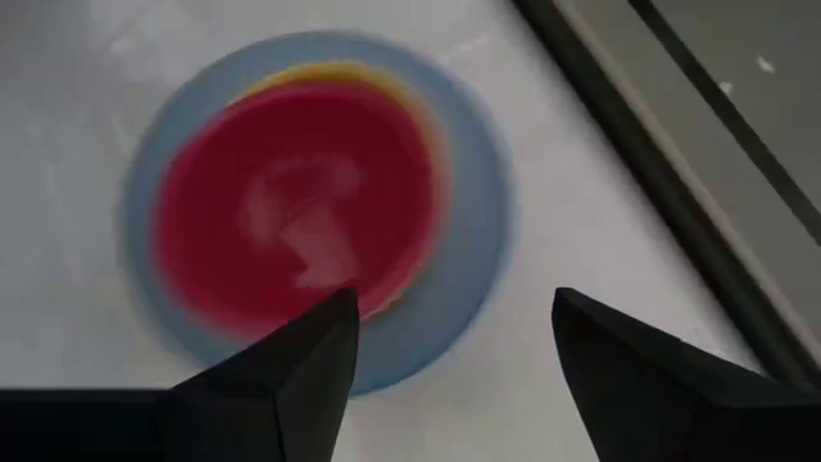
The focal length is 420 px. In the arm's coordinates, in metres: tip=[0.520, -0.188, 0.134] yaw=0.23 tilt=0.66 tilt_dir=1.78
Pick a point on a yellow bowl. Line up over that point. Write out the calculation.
Yellow bowl: at (336, 73)
Where the gripper would land: (433, 325)
Offset right in the picture ~ -0.043 m
Offset up in the picture ~ 0.109 m
Picture right, in the arm's axes = (cos(yaw), sin(yaw)) = (cos(0.23), sin(0.23)) = (0.974, 0.228)
Picture up, in the arm's axes = (-sin(yaw), cos(yaw)) = (-0.228, 0.974)
Move = offset right * picture right + offset up * picture up = -0.043 * (0.974, 0.228) + 0.109 * (-0.228, 0.974) = (-0.067, 0.096) m
Target = tip + move = (0.520, -0.188) + (-0.067, 0.096) = (0.453, -0.092) m
Distance to move = sqrt((-0.067)**2 + 0.096**2) = 0.117 m
Lined up already (within 0.02 m)? 0.117 >= 0.02, so no
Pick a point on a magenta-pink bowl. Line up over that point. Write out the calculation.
Magenta-pink bowl: at (295, 204)
Where the gripper would land: (433, 325)
Offset right in the picture ~ -0.061 m
Offset up in the picture ~ 0.051 m
Picture right, in the arm's axes = (cos(yaw), sin(yaw)) = (cos(0.23), sin(0.23)) = (0.974, 0.228)
Picture up, in the arm's axes = (-sin(yaw), cos(yaw)) = (-0.228, 0.974)
Move = offset right * picture right + offset up * picture up = -0.061 * (0.974, 0.228) + 0.051 * (-0.228, 0.974) = (-0.071, 0.036) m
Target = tip + move = (0.520, -0.188) + (-0.071, 0.036) = (0.449, -0.152) m
Distance to move = sqrt((-0.071)**2 + 0.036**2) = 0.080 m
Lined up already (within 0.02 m)? 0.080 >= 0.02, so no
